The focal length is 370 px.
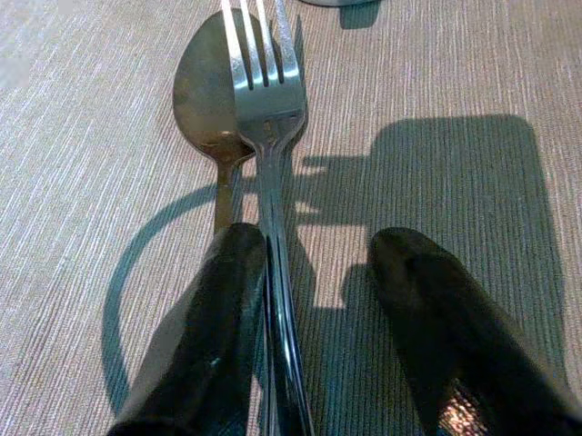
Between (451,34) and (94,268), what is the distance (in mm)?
150

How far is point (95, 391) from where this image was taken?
10.1 cm

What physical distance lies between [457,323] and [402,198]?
0.053 m

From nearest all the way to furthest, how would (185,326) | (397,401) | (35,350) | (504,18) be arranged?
(185,326)
(397,401)
(35,350)
(504,18)

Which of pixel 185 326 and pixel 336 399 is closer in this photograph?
pixel 185 326

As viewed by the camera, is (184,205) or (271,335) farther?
(184,205)

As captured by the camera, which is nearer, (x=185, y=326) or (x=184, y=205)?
(x=185, y=326)

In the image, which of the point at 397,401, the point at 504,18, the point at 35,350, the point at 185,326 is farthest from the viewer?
the point at 504,18

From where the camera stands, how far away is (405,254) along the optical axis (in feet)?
0.296

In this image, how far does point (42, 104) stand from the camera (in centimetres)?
16.3

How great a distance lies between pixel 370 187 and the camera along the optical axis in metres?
0.114

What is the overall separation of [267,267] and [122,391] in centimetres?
5.2

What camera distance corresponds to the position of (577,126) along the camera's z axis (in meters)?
0.111

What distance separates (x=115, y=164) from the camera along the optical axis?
138mm

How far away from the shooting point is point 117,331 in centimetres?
10.8

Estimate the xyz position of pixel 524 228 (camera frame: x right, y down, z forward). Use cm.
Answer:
(6.5, 0.4, 10.2)

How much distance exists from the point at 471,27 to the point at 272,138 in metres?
0.085

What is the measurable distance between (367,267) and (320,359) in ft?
0.092

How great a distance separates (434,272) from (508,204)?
1.73 inches

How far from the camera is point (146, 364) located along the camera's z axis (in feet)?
0.202

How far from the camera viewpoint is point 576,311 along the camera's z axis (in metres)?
0.090

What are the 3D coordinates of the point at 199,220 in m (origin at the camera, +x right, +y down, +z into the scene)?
(-0.029, 0.002, 0.119)

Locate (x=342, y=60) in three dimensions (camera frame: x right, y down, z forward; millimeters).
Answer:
(19, -58, 138)
